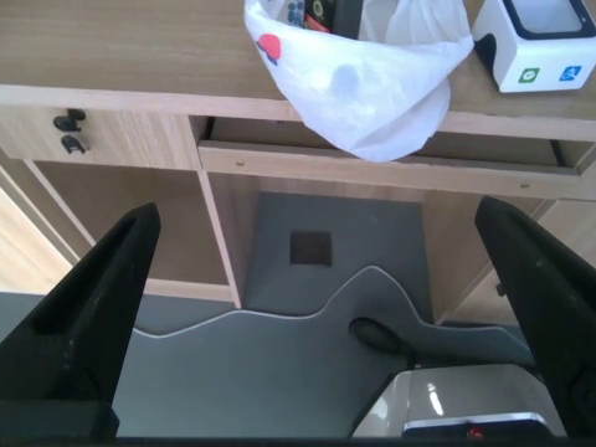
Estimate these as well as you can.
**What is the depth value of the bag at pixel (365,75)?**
39.3 cm

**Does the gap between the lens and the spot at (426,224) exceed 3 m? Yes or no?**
no

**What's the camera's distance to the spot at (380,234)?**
122.0 cm

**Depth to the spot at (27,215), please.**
70.5 cm

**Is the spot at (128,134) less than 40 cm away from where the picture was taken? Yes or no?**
no

